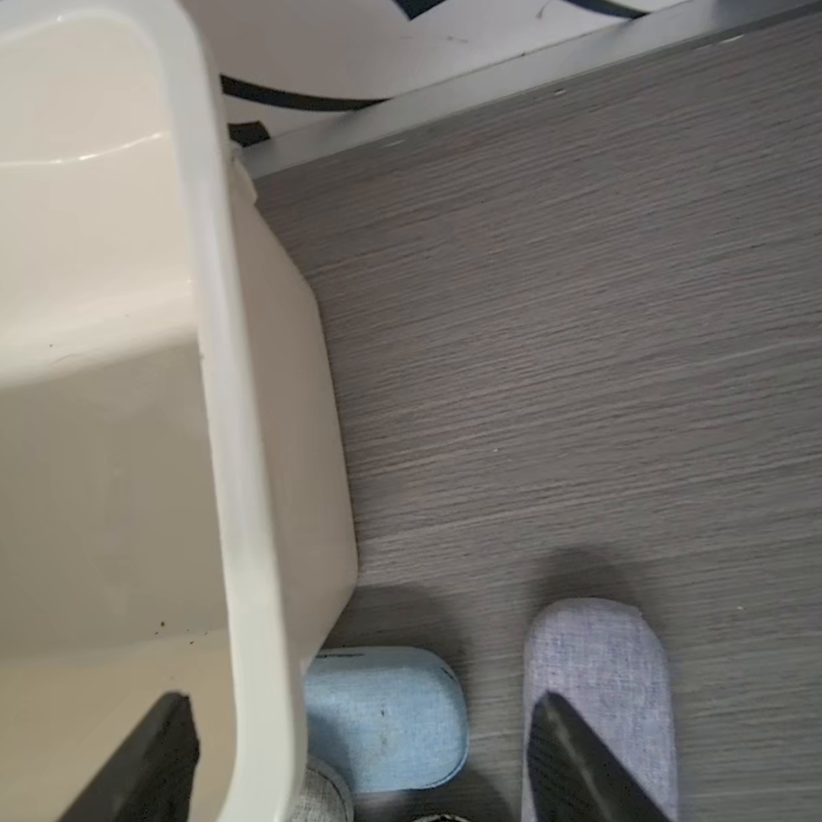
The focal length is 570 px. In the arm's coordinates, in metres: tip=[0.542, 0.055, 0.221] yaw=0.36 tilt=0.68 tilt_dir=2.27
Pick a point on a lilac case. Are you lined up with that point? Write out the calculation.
Lilac case: pixel (597, 657)
Spot straight below the gripper: (485, 572)
Gap right in the image ≈ 0.051 m
Gap up in the image ≈ -0.028 m
Image right, in the arm's axes = (cos(yaw), sin(yaw)) = (cos(0.36), sin(0.36)) = (0.936, 0.352)
Image up, in the arm's axes = (-sin(yaw), cos(yaw)) = (-0.352, 0.936)
Move = gap right * image right + gap up * image up = 0.051 * (0.936, 0.352) + (-0.028) * (-0.352, 0.936) = (0.058, -0.008) m
New position = tip + move = (0.542, 0.055) + (0.058, -0.008) = (0.600, 0.047) m
Distance to move = sqrt(0.058^2 + (-0.008)^2) = 0.059 m
Lined up (within 0.02 m)? 0.059 >= 0.02, so no
